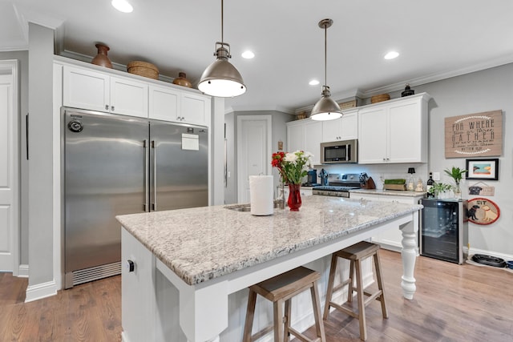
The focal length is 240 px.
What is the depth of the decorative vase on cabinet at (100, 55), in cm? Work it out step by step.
Endpoints: (101, 42), (101, 66)
Real span ~ 25.7 cm
Span in the image = 66 - 42 = 24 px
Distance from the camera = focal length * real span / span in the image = 240 * 25.7 / 24 = 257.0 cm
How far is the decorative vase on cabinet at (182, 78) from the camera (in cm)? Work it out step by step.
Endpoints: (172, 81), (192, 86)
Real span ~ 27.1 cm
Span in the image = sqrt((192 - 172)**2 + (86 - 81)**2) = 21 px
Distance from the camera = focal length * real span / span in the image = 240 * 27.1 / 21 = 309.7 cm
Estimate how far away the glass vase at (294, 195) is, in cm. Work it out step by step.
Endpoints: (294, 184), (294, 211)
Real span ~ 20.1 cm
Span in the image = 211 - 184 = 27 px
Distance from the camera = focal length * real span / span in the image = 240 * 20.1 / 27 = 178.7 cm
